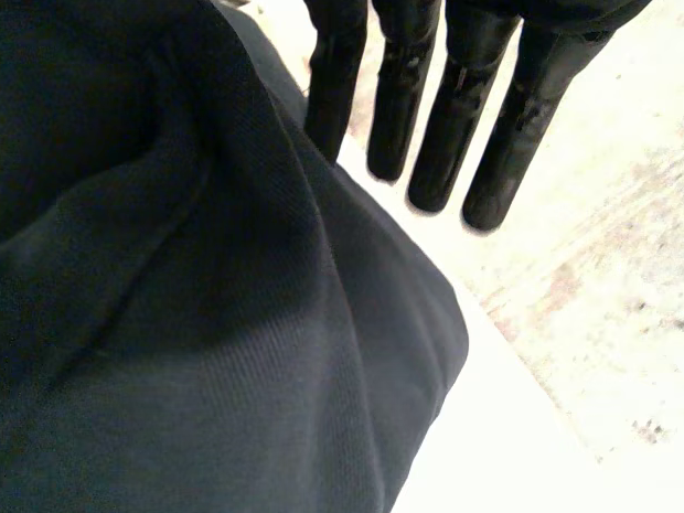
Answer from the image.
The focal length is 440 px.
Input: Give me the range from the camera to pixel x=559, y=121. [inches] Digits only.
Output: 22.8
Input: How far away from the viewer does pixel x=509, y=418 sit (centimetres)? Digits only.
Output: 36.2
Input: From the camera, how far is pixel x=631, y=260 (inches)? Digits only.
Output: 20.3
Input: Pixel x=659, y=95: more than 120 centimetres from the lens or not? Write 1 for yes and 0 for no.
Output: 0
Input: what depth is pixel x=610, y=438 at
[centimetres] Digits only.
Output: 50.1
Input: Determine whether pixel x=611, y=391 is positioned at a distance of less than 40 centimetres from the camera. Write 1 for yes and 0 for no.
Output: 0
